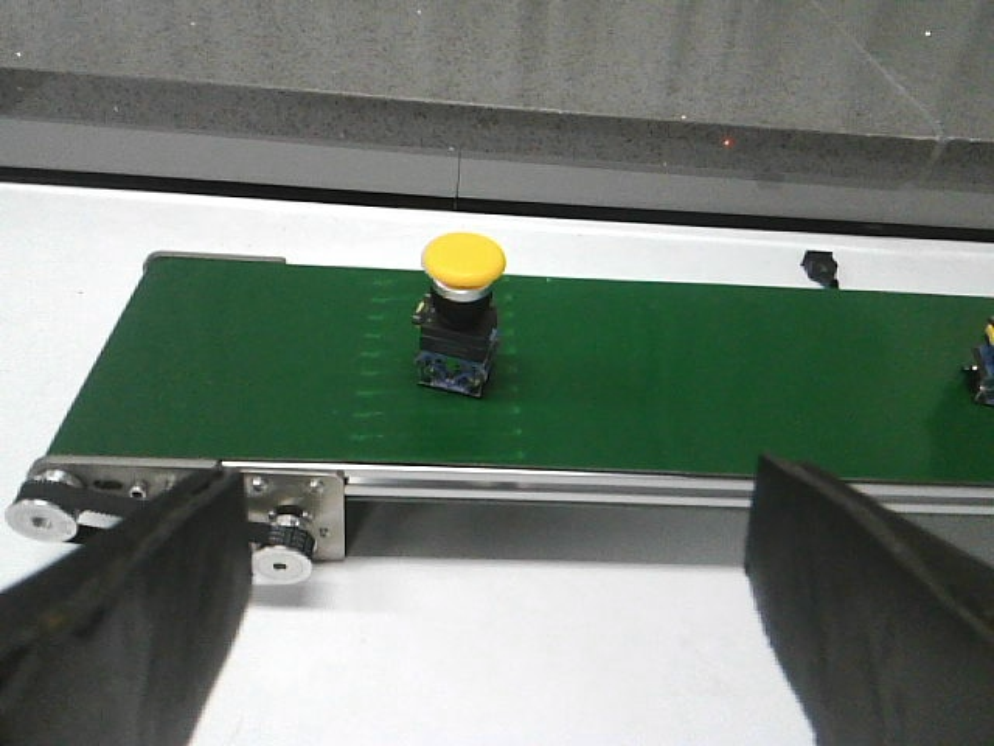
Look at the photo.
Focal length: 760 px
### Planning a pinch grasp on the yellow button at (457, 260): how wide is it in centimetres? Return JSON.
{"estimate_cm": 3.7}

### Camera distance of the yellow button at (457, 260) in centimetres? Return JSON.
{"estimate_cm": 34.0}

